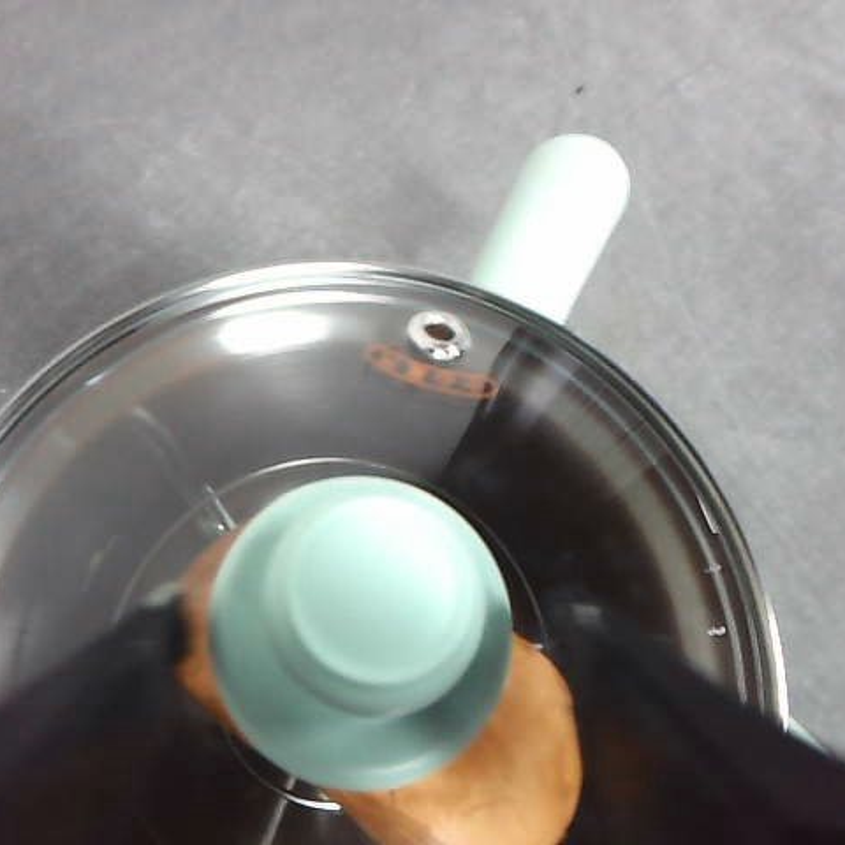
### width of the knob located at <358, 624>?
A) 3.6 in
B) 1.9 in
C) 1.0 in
B) 1.9 in

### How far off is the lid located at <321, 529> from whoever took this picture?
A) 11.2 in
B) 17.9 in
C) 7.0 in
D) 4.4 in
D) 4.4 in

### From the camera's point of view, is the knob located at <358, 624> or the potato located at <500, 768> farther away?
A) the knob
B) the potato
B) the potato

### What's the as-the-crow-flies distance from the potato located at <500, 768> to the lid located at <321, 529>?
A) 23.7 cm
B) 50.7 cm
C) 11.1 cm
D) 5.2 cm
D) 5.2 cm

